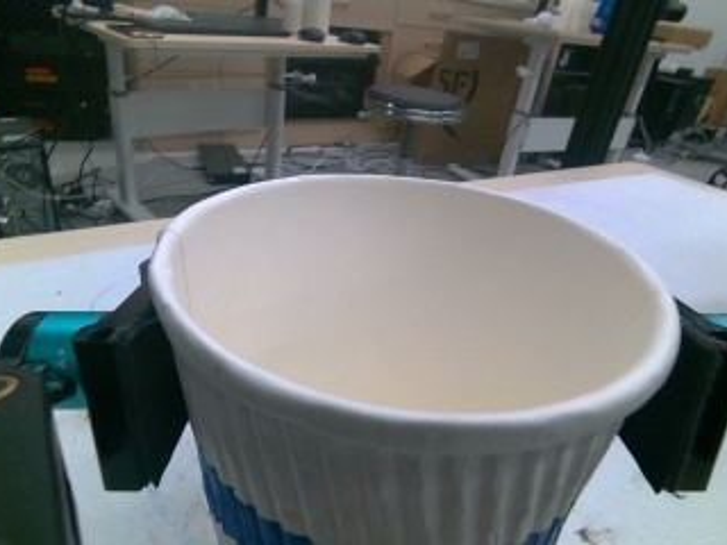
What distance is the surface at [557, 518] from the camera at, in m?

0.066 m

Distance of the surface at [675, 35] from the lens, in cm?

220.7 cm

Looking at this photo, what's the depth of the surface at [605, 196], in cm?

49.0 cm

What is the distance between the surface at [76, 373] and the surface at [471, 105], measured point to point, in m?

2.699 m

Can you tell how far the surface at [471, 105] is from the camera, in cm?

255.7 cm

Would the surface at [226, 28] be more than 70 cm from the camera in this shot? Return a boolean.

true

